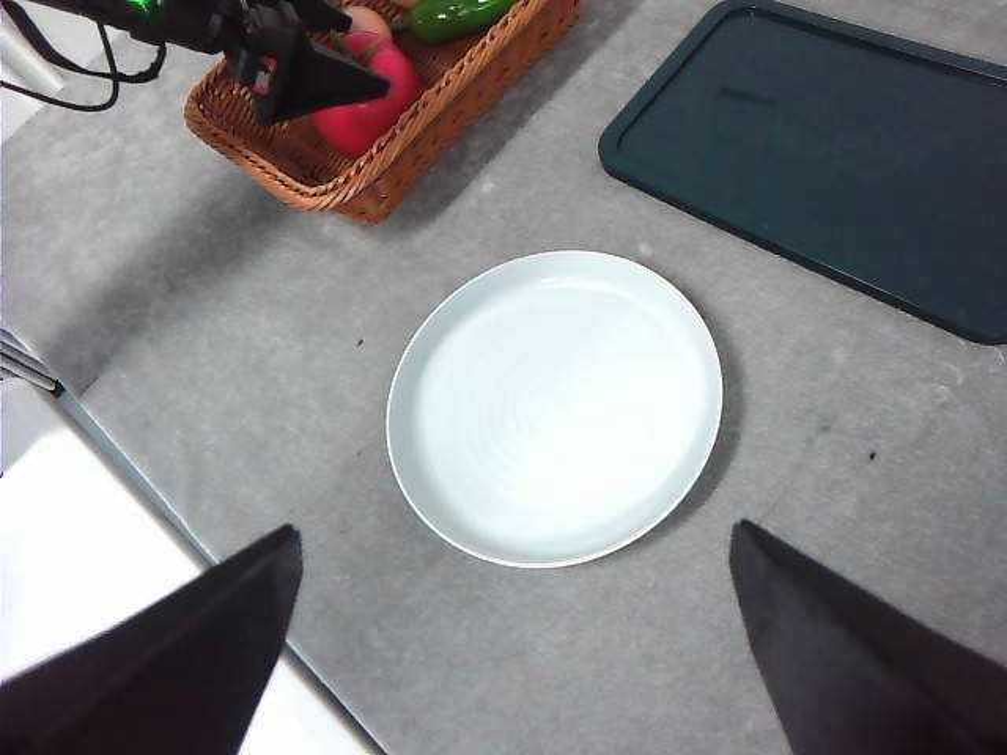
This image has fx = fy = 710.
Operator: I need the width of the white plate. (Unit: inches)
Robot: Probably around 7.3 inches.
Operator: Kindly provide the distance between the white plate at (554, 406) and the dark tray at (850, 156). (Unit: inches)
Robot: The distance is about 8.8 inches.
